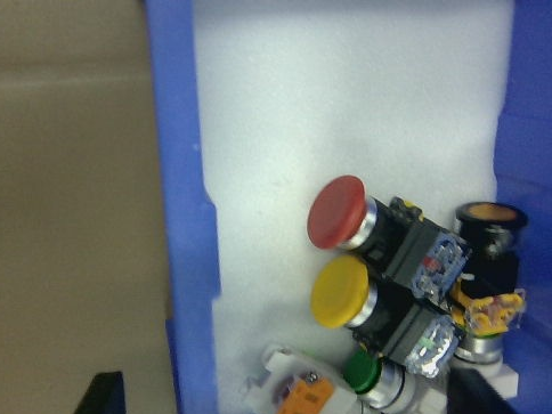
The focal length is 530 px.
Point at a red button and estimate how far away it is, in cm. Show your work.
Location: (337, 214)
Edge pixels: (336, 179), (336, 245)
Size in pixels = 245 - 179 = 66 px
Physical size: about 3.4 cm
Depth = focal length * physical size / size in pixels = 530 * 3.4 / 66 = 27.3 cm
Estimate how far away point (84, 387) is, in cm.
30.0
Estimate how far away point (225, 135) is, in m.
0.253
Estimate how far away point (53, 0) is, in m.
0.248
